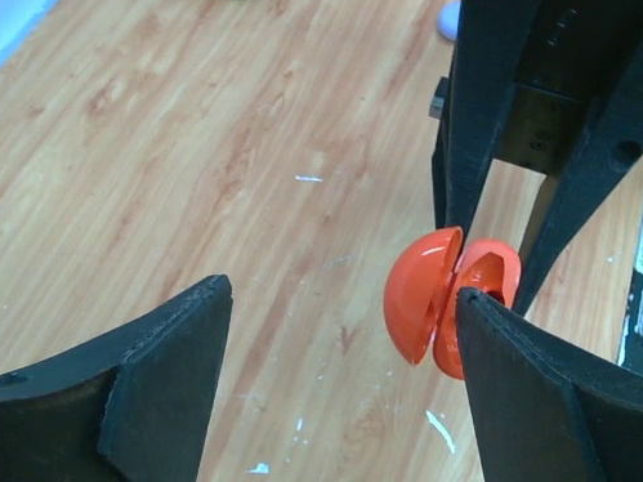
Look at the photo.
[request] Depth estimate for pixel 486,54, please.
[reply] About 14.7 cm.
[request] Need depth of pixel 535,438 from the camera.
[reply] About 8.5 cm.
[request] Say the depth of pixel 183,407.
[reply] About 11.2 cm.
